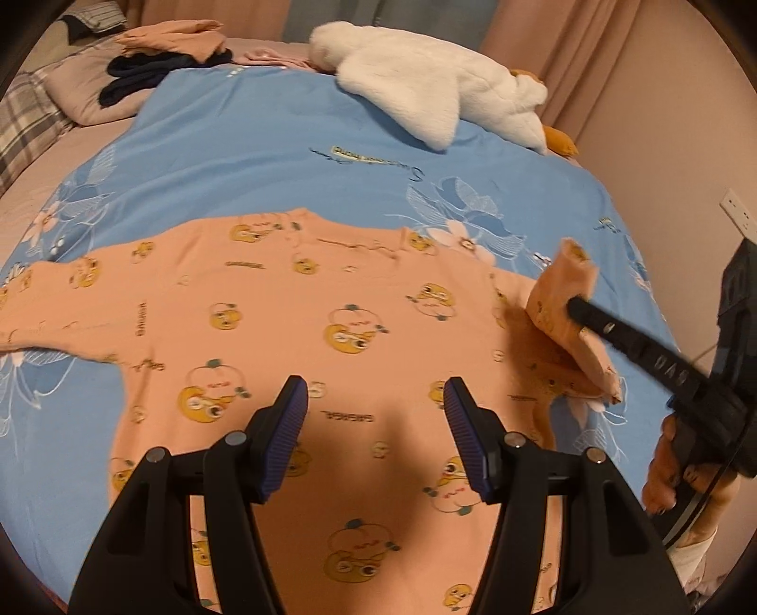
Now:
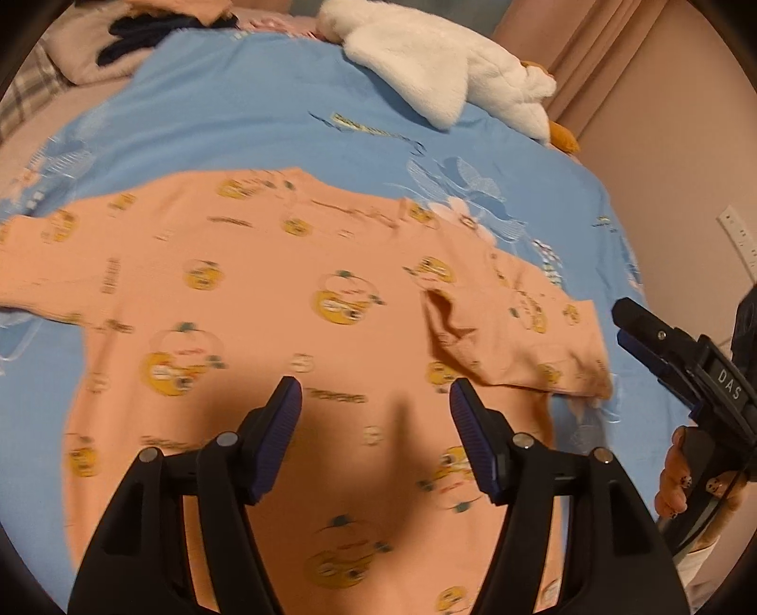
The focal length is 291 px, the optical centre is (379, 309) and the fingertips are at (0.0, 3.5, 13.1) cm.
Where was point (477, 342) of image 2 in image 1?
[477, 360]
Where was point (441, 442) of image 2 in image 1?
[444, 452]
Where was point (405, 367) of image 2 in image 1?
[409, 388]
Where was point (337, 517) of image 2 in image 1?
[351, 521]
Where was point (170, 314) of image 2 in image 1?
[199, 353]
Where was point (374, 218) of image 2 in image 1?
[376, 251]
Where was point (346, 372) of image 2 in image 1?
[355, 395]
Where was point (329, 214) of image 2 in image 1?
[334, 251]
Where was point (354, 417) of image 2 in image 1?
[364, 433]
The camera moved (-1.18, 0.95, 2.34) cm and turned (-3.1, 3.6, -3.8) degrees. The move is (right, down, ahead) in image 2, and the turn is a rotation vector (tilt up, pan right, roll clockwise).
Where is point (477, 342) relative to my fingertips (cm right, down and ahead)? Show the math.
In image 1: (477, 360)
Lens distortion: small
Without the rotation = (477, 360) rotated by (3.1, -3.6, 3.8) degrees = (453, 349)
Shift in x = 453 - 477 = -24 px
Pixels from centre = 453 - 379 = 74 px
Depth = (focal length * move right - pixels from centre * move ahead) / shift = (291 * (-1.18) - 74 * 2.34) / (-24) = (-343.38 - 173.16) / (-24) = -516.54 / (-24) = 21.5 cm
Right of the camera: about 7.5 cm
Down from the camera: about 2.6 cm
Offset = (right, down, depth) - fingertips = (7.5, 2.6, 21.5) - (0.0, 3.5, 13.1) = (7.5, -0.9, 8.4) cm
If I closed now, would that point be between the fingertips? no
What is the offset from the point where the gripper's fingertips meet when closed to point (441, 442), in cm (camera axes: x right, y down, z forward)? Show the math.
In image 1: (444, 452)
Lens distortion: noticeable, but triangulation still works here
Without the rotation = (444, 452) rotated by (3.1, -3.6, 3.8) degrees = (415, 435)
Shift in x = 415 - 441 = -26 px
Pixels from centre = 415 - 379 = 36 px
Depth = (focal length * move right - pixels from centre * move ahead) / shift = (291 * (-1.18) - 36 * 2.34) / (-26) = (-343.38 - 84.24) / (-26) = -427.62 / (-26) = 16.4 cm
Right of the camera: about 3.8 cm
Down from the camera: about 8.2 cm
Offset = (right, down, depth) - fingertips = (3.8, 8.2, 16.4) - (0.0, 3.5, 13.1) = (3.8, 4.7, 3.3) cm
If I closed now, would that point be between the fingertips? no
